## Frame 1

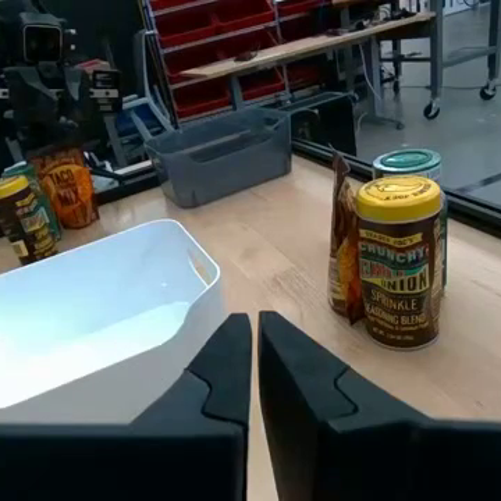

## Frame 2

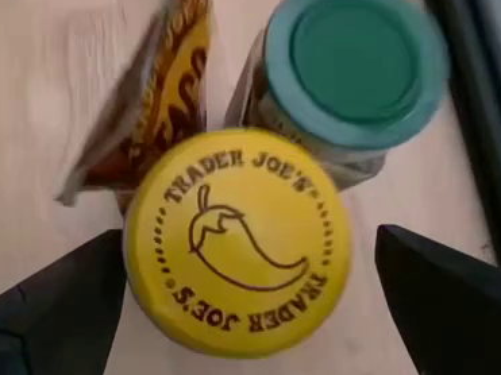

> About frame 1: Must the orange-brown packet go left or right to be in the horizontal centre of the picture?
left
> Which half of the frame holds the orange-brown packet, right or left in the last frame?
left
